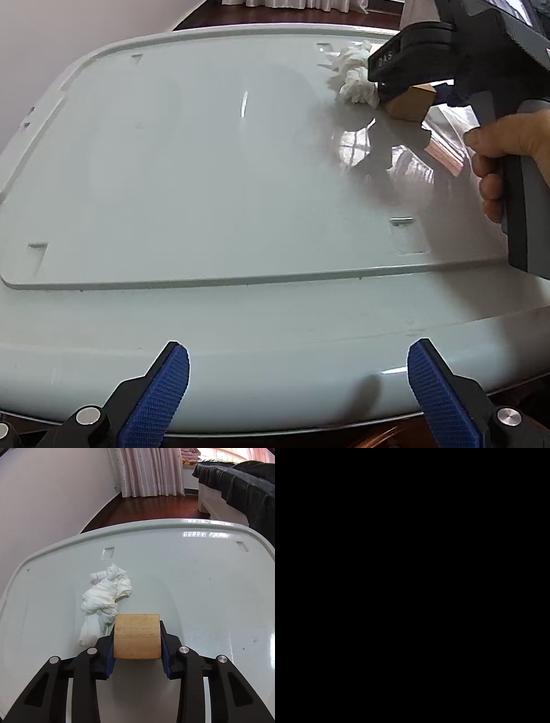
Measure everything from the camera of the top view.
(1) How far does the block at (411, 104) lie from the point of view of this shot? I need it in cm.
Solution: 26.5cm
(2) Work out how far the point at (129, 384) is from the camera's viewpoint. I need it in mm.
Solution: 87mm
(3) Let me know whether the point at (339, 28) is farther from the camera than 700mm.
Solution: No
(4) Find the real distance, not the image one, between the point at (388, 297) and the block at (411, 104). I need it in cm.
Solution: 18.3cm
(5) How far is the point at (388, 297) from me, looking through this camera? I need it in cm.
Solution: 16.1cm
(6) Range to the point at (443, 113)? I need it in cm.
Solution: 28.6cm
